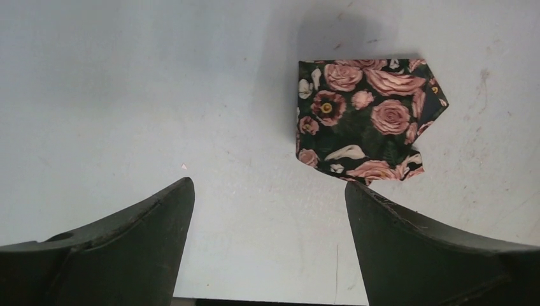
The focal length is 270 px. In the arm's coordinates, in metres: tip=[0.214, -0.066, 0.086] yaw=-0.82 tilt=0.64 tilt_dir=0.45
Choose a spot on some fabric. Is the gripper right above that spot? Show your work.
Fabric: pixel (372, 101)
Spot straight below the gripper: (247, 150)
Error right in the picture ≈ 0.069 m
Error up in the picture ≈ 0.043 m
Picture right, in the arm's axes = (cos(yaw), sin(yaw)) = (cos(-0.82), sin(-0.82)) = (0.682, -0.731)
Picture up, in the arm's axes = (-sin(yaw), cos(yaw)) = (0.731, 0.682)
Move = error right · picture right + error up · picture up = 0.069 · (0.682, -0.731) + 0.043 · (0.731, 0.682) = (0.078, -0.021) m
Target = tip + move = (0.214, -0.066) + (0.078, -0.021) = (0.292, -0.087) m
Distance to move = √(0.078² + (-0.021)²) = 0.081 m
Lined up (within 0.02 m)? 0.081 ≥ 0.02, so no
